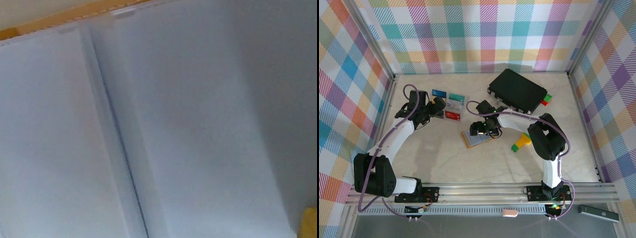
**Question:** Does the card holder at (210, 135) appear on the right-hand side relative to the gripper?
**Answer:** yep

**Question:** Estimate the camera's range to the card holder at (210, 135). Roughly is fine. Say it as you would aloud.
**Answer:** four inches

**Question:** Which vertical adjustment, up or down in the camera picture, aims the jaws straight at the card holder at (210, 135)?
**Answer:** up

